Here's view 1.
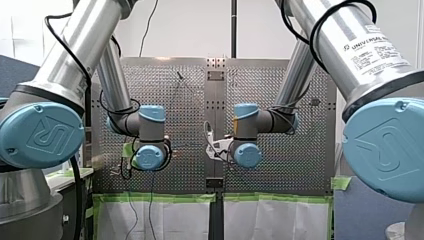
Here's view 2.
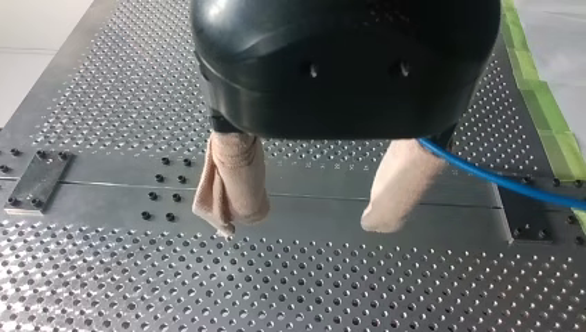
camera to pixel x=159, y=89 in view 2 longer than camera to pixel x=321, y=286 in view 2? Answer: Yes
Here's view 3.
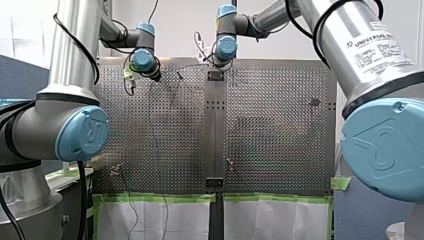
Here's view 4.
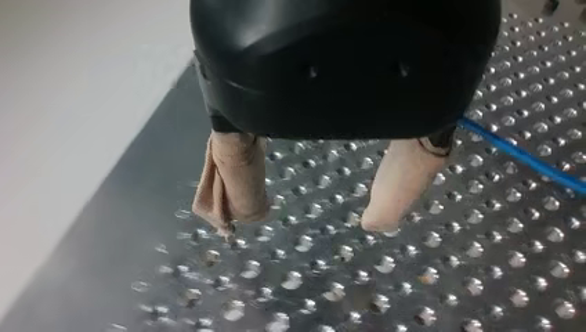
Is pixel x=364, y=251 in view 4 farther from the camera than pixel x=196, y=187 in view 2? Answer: No
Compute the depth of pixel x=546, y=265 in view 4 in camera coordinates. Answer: 20.2 centimetres
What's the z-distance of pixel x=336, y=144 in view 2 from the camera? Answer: 60.5 centimetres
